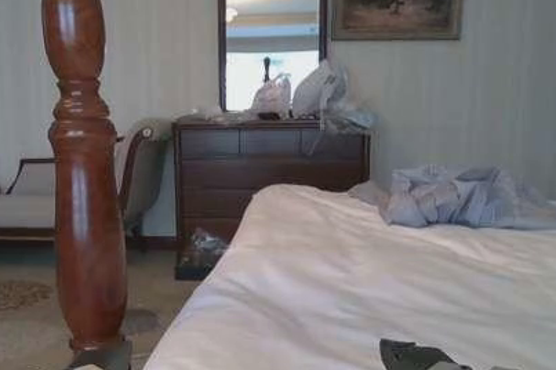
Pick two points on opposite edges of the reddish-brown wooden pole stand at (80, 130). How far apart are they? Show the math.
Actual size ≈ 8.4 cm
Endpoints: (48, 132), (113, 128)
Size in the image = √((113 - 48)² + (132 - 128)²) = 65 px
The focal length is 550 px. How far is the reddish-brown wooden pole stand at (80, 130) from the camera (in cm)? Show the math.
Depth = focal length · actual size / size in the image = 550 · 8.4 / 65 = 71.1 cm
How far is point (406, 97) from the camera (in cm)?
356.2
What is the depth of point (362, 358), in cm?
48.3
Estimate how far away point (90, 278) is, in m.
0.725
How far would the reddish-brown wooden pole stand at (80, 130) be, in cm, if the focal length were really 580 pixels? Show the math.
Depth = focal length · actual size / size in the image = 580 · 8.4 / 65 = 75.0 cm
